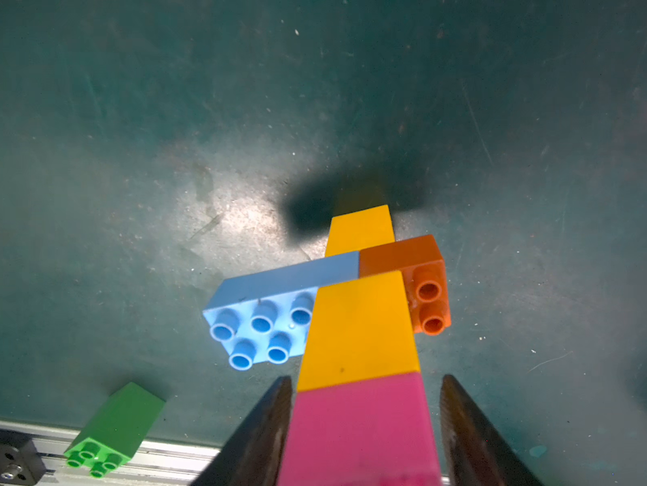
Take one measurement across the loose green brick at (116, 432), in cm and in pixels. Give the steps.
Physical span ≈ 4.0 cm
Opposite edges: (93, 415), (138, 449)
Apparent span = √((138 - 93)² + (449 - 415)²) = 56 px
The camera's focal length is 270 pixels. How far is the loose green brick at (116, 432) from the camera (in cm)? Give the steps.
Depth = focal length × physical span / apparent span = 270 × 4.0 / 56 = 19.3 cm
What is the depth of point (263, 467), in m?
0.071
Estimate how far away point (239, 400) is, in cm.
22.5
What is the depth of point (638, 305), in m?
0.185
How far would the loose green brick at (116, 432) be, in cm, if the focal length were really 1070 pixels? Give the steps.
Depth = focal length × physical span / apparent span = 1070 × 4.0 / 56 = 76.4 cm
